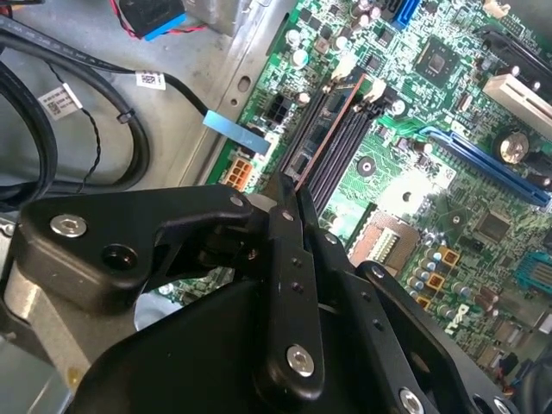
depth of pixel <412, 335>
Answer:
Approximately 0.094 m
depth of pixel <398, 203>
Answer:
Approximately 0.214 m
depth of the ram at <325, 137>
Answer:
Approximately 0.190 m
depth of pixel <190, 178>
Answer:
Approximately 0.199 m
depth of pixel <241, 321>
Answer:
Approximately 0.075 m
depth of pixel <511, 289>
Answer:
Approximately 0.240 m
